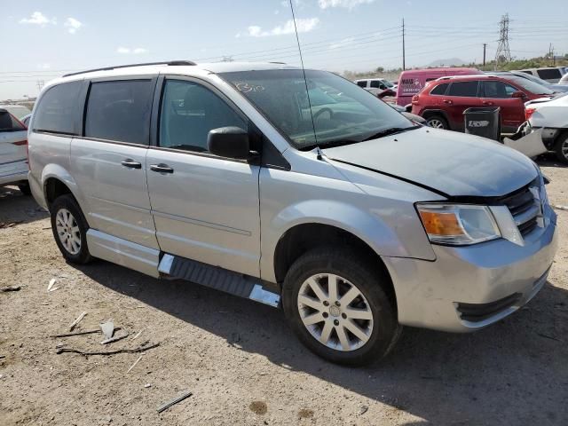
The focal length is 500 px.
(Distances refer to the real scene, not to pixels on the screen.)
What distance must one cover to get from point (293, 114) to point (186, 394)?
1915 millimetres

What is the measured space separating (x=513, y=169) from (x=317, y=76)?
5.96ft

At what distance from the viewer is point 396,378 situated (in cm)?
295

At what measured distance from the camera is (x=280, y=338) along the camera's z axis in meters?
3.49

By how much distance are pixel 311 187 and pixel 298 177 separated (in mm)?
114

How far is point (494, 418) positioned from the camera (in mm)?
2545

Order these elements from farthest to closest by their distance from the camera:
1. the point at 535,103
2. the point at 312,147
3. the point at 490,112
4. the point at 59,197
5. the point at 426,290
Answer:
the point at 535,103, the point at 490,112, the point at 59,197, the point at 312,147, the point at 426,290

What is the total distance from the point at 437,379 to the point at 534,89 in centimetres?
1074

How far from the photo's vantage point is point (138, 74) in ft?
13.3

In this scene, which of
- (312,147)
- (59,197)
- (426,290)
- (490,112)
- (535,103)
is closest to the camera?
(426,290)

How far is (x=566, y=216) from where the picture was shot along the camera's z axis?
18.1 feet

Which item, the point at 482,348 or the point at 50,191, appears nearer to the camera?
the point at 482,348

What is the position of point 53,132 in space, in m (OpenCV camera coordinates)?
(-2.26, -0.79, 4.86)

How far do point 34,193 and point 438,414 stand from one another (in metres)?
4.62

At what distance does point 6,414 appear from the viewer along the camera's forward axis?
2895 millimetres

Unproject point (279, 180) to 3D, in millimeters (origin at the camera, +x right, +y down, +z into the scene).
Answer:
(-30, -197, 3016)

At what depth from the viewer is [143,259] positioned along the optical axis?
4066 millimetres

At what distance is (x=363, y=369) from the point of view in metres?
3.04

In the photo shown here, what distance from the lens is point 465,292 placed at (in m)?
2.54

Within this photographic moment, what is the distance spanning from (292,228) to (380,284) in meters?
0.63

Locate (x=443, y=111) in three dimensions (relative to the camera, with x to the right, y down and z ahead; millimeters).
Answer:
(3916, -2498, 12203)

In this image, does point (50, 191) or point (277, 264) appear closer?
point (277, 264)

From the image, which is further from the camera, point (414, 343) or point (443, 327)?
point (414, 343)
